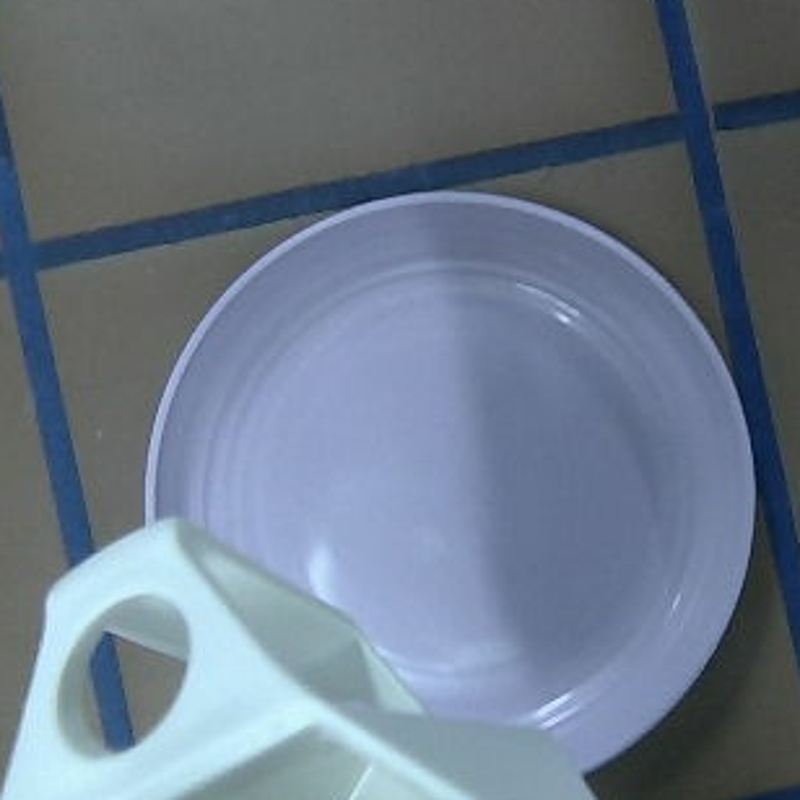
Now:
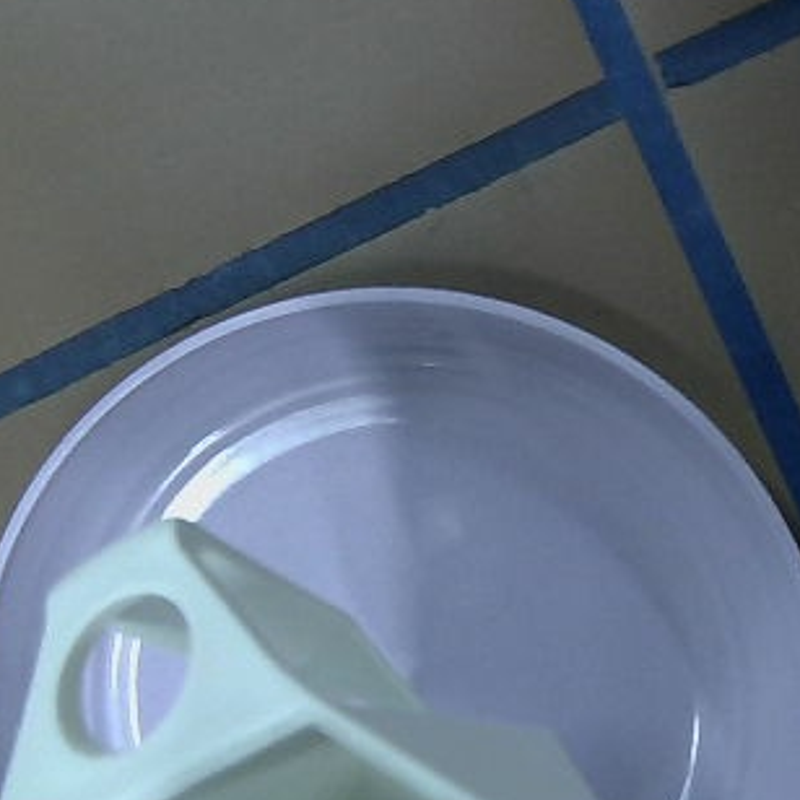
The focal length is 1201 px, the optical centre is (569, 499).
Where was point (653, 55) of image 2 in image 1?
[711, 106]
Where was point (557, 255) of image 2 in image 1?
[621, 218]
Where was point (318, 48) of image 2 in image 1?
[494, 45]
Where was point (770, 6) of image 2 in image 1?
[791, 94]
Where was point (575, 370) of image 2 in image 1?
[622, 289]
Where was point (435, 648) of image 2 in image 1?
[479, 461]
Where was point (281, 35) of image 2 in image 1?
[471, 31]
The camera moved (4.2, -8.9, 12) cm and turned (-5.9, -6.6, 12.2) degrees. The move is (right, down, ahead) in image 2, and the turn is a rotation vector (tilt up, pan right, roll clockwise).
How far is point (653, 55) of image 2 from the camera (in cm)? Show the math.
Same point in image 1: (711, 106)
Lens distortion: small
Without the rotation = (711, 106) rotated by (5.9, 6.6, -12.2) degrees = (756, -81)
Parallax in y = -81 − 55 = -136 px
Pixels from centre = -81 − 499 = -580 px
Depth = (focal length × move down − pixels from centre × move ahead) ÷ parallax = (1201 × (-8.9) − (-580) × 12) ÷ (-136) = (-10688.9 − (-6960)) ÷ (-136) = -3728.9 ÷ (-136) = 27.4 cm
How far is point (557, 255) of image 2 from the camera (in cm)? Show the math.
Same point in image 1: (621, 218)
Lens distortion: small
Without the rotation = (621, 218) rotated by (5.9, 6.6, -12.2) degrees = (687, 62)
Parallax in y = 62 − 255 = -193 px
Pixels from centre = 62 − 499 = -437 px
Depth = (focal length × move down − pixels from centre × move ahead) ÷ parallax = (1201 × (-8.9) − (-437) × 12) ÷ (-193) = (-10688.9 − (-5244)) ÷ (-193) = -5444.9 ÷ (-193) = 28.2 cm
